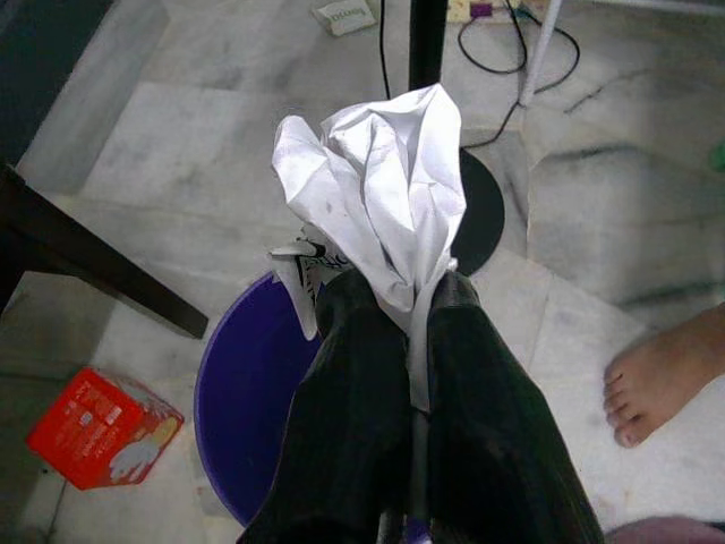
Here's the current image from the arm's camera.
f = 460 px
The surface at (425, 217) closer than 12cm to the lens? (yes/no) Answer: yes
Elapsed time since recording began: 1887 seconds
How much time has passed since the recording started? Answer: 1887 seconds
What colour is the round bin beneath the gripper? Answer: The bin is a deep purple-blue.
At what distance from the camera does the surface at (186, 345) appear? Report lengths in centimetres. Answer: approx. 73.8cm
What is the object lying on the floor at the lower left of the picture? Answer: It is a red box with a picture of a white glove or hand on it.
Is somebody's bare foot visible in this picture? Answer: Yes, a bare foot is on the floor at the right side.
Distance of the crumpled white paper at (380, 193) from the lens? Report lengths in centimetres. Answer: approx. 8.5cm
